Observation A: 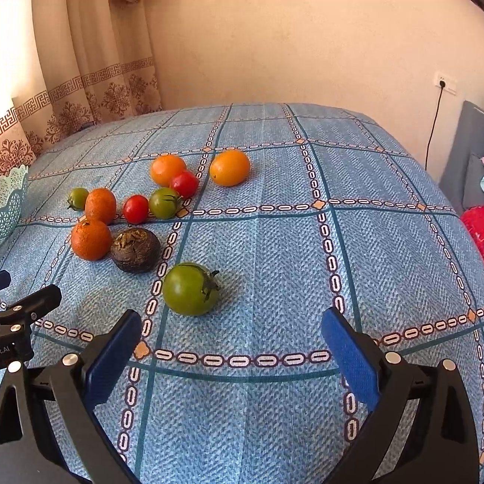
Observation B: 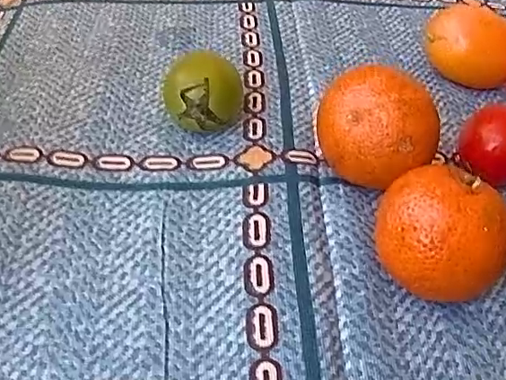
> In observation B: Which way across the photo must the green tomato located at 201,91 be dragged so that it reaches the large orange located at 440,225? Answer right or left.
Right
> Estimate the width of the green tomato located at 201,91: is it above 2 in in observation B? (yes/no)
No
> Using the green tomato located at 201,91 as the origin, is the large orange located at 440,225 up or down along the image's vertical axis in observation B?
Down
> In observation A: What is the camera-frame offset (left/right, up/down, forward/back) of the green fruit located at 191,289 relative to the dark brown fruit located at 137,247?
Right 2 in, down 1 in, back 1 in
